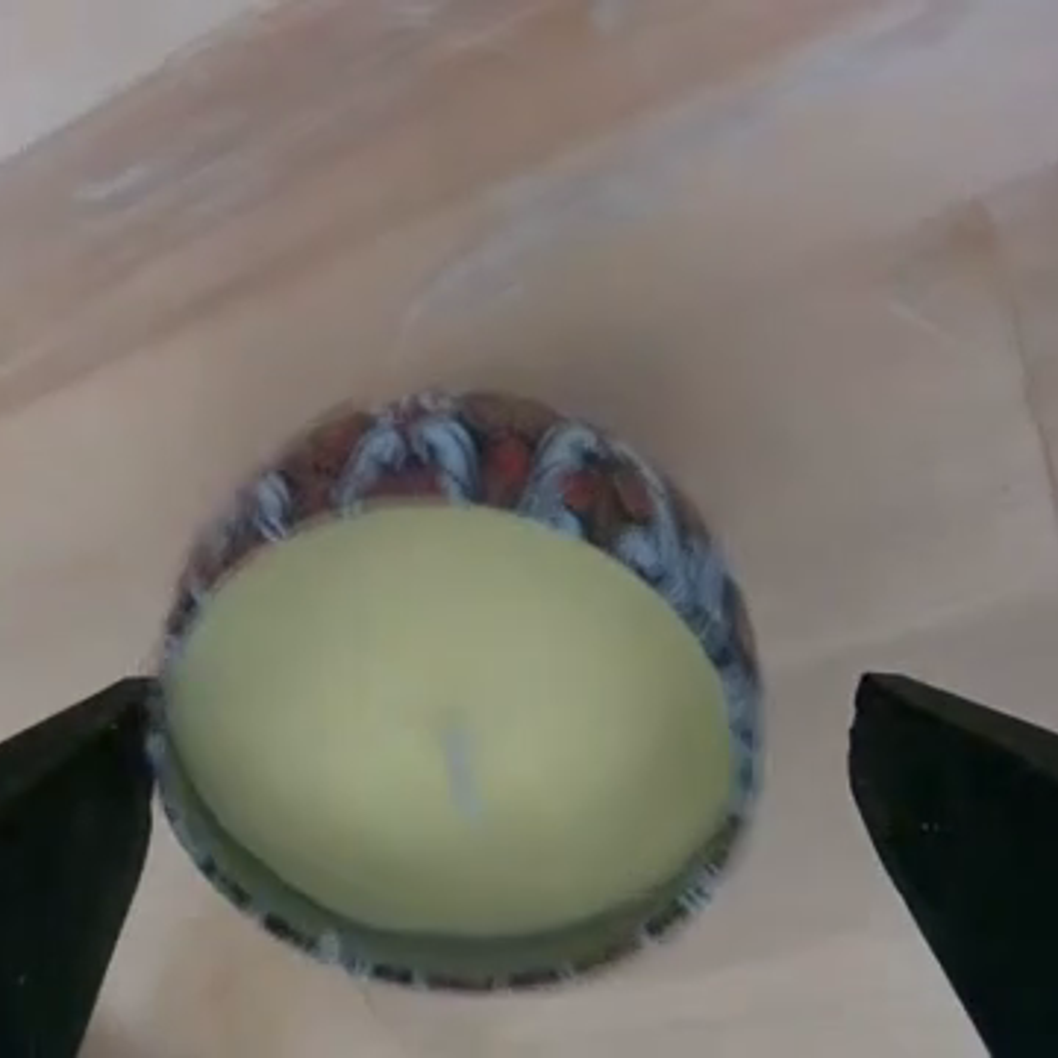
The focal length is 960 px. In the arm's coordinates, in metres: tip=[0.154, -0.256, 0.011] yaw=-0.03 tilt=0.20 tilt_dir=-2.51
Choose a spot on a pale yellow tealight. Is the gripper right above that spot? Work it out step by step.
Pale yellow tealight: pixel (454, 724)
Spot straight below the gripper: (495, 705)
Offset right in the image: about -0.003 m
Offset up in the image: about 0.007 m
Image right, in the arm's axes = (cos(yaw), sin(yaw)) = (cos(-0.03), sin(-0.03)) = (1.000, -0.030)
Image up, in the arm's axes = (-sin(yaw), cos(yaw)) = (0.030, 1.000)
Move = offset right * image right + offset up * image up = -0.003 * (1.000, -0.030) + 0.007 * (0.030, 1.000) = (-0.003, 0.007) m
Target = tip + move = (0.154, -0.256) + (-0.003, 0.007) = (0.151, -0.249) m
Length of the move = sqrt((-0.003)^2 + 0.007^2) = 0.008 m
Lined up (within 0.02 m)? 0.008 < 0.02, so yes
